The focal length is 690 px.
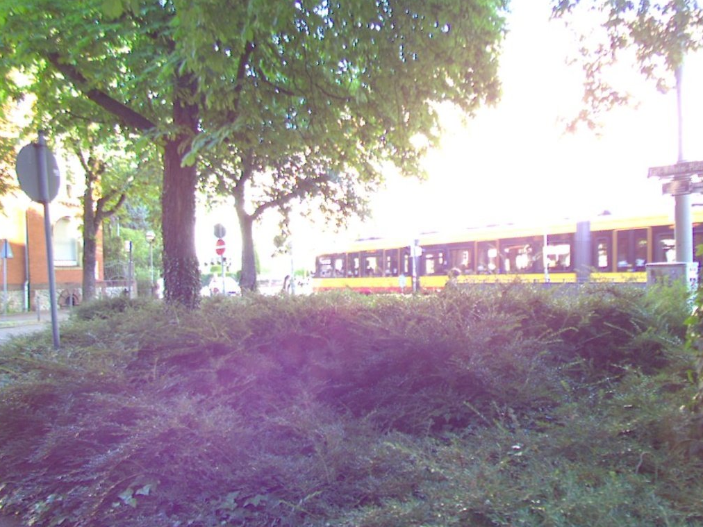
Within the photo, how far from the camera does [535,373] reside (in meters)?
4.98

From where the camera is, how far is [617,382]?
4930 millimetres

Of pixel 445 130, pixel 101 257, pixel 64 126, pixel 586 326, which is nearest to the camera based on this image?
pixel 586 326

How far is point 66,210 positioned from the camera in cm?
3450

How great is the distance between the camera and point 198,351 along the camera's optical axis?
515 centimetres

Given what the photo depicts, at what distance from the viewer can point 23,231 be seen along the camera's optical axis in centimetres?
3258

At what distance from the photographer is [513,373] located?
197 inches

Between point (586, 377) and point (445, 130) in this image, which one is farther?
point (445, 130)

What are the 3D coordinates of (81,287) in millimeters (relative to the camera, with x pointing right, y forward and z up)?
(-13551, 35018, -1169)

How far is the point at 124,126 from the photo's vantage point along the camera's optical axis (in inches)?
648

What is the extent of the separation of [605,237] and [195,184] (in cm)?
1752

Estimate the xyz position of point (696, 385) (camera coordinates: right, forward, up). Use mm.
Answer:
(2215, 4407, -763)

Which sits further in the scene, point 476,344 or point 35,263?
point 35,263

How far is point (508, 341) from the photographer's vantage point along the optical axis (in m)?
5.21

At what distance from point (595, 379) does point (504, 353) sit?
955 millimetres

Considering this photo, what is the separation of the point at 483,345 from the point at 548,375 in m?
0.51

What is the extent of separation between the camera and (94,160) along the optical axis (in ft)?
99.7

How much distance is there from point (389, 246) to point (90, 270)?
51.2 feet

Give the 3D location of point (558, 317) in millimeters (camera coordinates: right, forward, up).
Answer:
(1919, 6369, -486)

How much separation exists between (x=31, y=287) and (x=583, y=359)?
31555 mm

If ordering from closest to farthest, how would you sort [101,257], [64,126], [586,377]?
[586,377] → [64,126] → [101,257]

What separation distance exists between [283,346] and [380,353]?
96 cm

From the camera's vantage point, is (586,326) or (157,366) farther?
(586,326)
